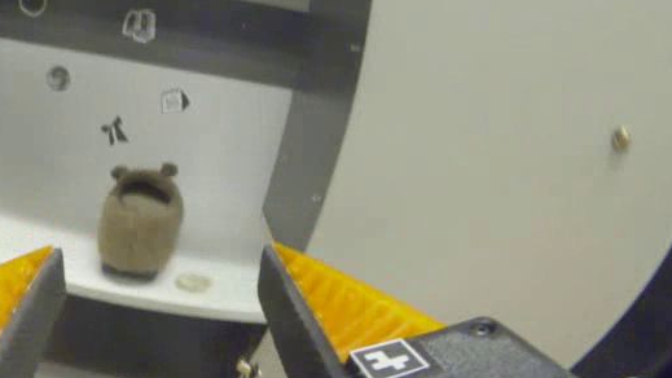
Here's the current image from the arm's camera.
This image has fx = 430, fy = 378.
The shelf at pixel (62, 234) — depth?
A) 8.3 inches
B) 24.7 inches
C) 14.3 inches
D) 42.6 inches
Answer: C)
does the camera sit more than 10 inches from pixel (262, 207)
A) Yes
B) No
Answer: A)
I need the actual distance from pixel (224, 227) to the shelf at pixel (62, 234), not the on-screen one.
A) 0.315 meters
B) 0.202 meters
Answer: B)
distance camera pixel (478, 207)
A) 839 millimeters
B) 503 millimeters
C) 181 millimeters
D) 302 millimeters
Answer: C)
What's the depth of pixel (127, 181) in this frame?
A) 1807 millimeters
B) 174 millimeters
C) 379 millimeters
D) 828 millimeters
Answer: C)
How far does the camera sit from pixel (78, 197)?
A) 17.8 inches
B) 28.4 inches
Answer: A)
